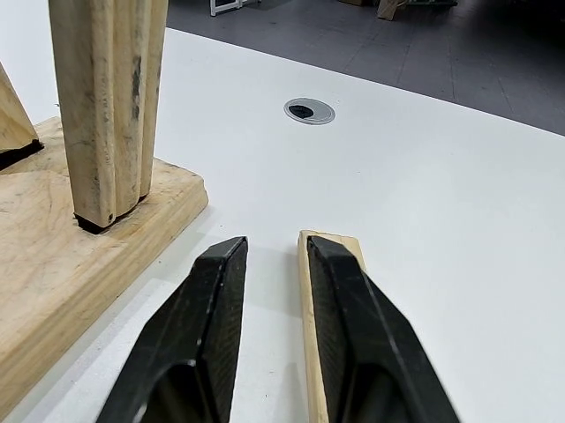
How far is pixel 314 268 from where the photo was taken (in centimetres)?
9.2

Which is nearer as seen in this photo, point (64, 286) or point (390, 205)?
point (64, 286)

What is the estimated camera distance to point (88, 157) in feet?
0.358

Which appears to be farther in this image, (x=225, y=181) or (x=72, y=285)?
(x=225, y=181)

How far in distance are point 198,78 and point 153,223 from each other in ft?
0.850

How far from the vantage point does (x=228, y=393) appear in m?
0.071

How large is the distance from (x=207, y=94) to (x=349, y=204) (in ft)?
0.702

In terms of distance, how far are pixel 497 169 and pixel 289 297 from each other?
25.8cm

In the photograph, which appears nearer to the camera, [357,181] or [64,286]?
[64,286]

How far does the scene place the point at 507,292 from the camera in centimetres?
17.6

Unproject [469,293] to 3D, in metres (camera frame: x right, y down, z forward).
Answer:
(0.122, 0.042, 0.173)

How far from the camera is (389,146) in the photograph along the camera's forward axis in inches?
10.89

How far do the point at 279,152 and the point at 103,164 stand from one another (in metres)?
0.165

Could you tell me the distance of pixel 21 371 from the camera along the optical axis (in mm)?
106

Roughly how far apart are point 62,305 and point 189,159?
14.9 centimetres

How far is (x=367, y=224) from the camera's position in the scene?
20.3 cm

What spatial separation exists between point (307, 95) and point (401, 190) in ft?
0.595

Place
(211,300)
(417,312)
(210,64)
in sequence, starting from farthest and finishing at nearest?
(210,64) > (417,312) > (211,300)

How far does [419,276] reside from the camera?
17.7 cm

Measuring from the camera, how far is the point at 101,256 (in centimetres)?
13.1

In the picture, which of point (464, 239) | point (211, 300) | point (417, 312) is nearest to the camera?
point (211, 300)

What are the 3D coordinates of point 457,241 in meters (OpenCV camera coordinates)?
(0.133, 0.010, 0.201)

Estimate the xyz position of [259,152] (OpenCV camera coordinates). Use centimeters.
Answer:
(-1.9, -7.1, 24.9)
